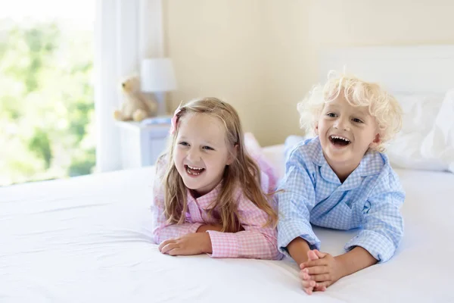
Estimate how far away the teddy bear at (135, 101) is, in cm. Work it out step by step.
Edges: (135, 75), (135, 121)
Real size ≈ 28.3 cm
Apparent size = 121 − 75 = 46 px
Focal length ≈ 530 px
Distance from the camera = focal length × real size / apparent size = 530 × 28.3 / 46 = 326.1 cm
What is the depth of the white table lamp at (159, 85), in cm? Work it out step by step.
Edges: (157, 57), (160, 115)
Real size ≈ 35.2 cm
Apparent size = √((160 − 157)² + (115 − 57)²) = 58 px
Distance from the camera = focal length × real size / apparent size = 530 × 35.2 / 58 = 321.7 cm
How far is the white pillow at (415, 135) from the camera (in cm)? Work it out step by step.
Edges: (417, 93), (417, 169)
Real size ≈ 33.8 cm
Apparent size = 169 − 93 = 76 px
Distance from the camera = focal length × real size / apparent size = 530 × 33.8 / 76 = 235.7 cm
